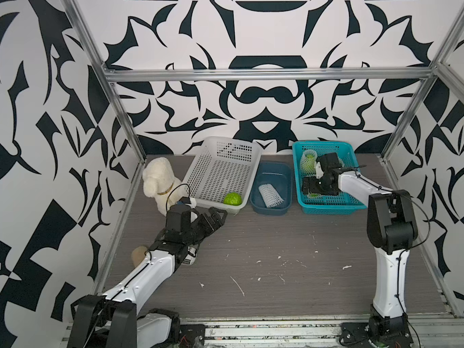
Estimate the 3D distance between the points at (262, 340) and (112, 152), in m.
0.884
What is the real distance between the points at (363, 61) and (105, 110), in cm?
98.2
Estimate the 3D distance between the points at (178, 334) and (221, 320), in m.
0.150
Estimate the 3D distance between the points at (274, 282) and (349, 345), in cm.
27.2
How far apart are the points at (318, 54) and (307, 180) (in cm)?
45.5
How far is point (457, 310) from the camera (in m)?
0.853
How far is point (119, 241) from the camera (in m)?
0.986
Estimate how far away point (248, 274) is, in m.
0.883
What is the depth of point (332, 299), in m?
0.831
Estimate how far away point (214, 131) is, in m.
1.159
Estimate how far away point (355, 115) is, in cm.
111.5
